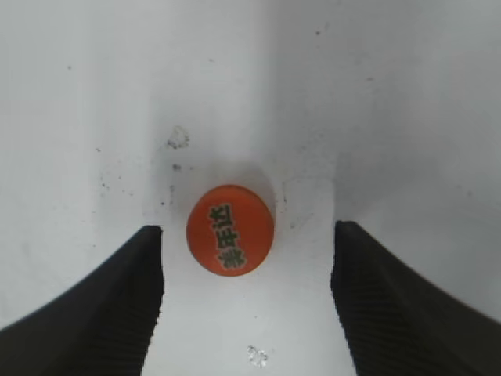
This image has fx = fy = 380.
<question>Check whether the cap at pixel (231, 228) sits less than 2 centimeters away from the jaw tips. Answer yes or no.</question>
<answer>yes</answer>
